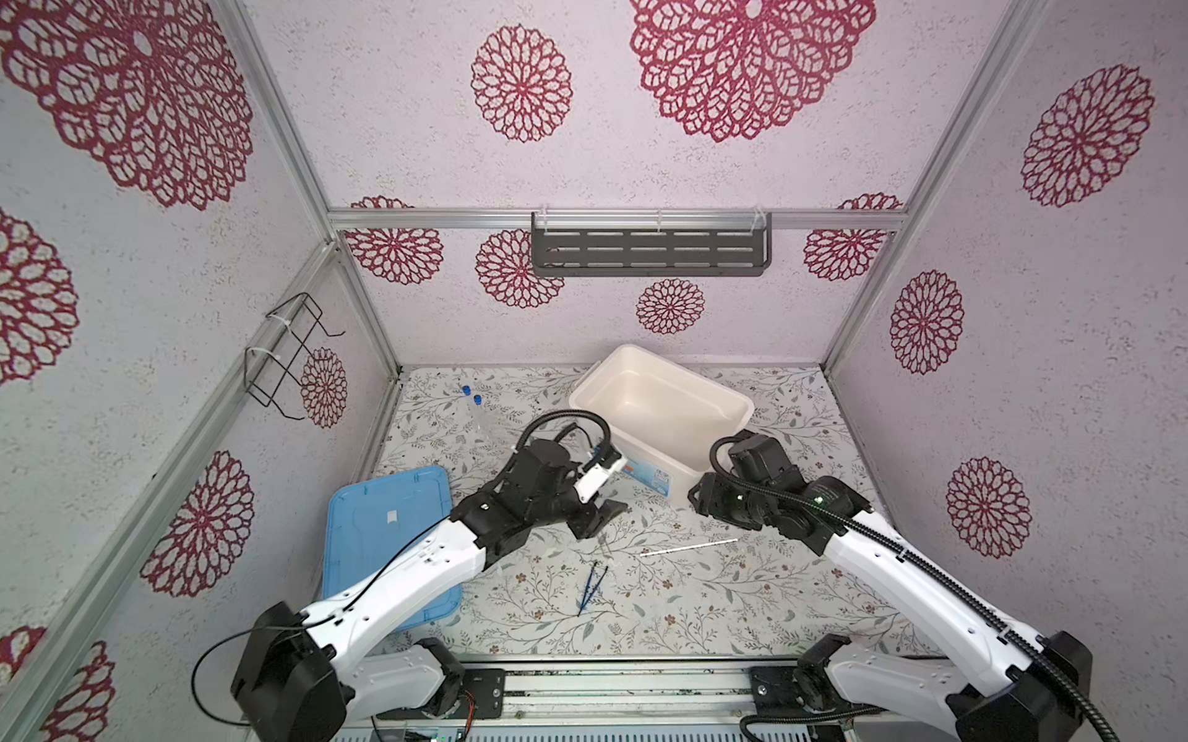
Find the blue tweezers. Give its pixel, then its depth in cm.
(587, 595), 85.7 cm
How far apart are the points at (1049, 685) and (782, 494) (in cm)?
27.1
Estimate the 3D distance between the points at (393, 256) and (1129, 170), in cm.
120.8
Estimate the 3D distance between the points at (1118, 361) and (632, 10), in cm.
83.8
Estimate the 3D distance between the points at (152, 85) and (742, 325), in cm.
114.5
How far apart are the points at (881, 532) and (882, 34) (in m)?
0.781
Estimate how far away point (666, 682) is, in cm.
78.9
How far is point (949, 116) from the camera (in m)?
0.821
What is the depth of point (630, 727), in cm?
73.0
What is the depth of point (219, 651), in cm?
40.3
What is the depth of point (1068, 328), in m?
0.657
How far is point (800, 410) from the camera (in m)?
1.154
